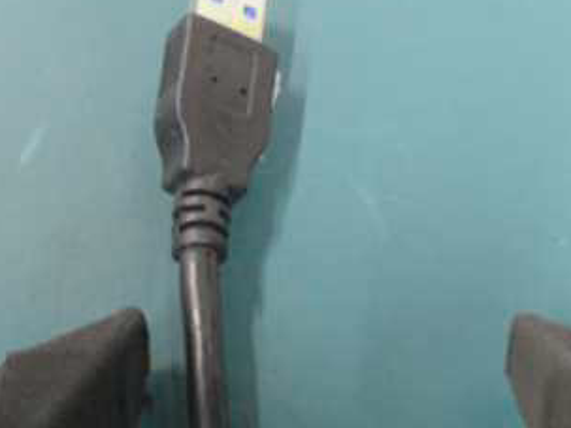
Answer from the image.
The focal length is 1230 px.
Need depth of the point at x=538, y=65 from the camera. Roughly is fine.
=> 18 centimeters
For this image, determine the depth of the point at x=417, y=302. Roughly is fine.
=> 16 centimeters
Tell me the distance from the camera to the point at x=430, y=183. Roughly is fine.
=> 17 centimeters
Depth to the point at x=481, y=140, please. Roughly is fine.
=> 17 centimeters
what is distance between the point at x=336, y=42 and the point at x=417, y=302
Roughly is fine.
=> 4 centimeters
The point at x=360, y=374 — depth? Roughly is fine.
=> 17 centimeters
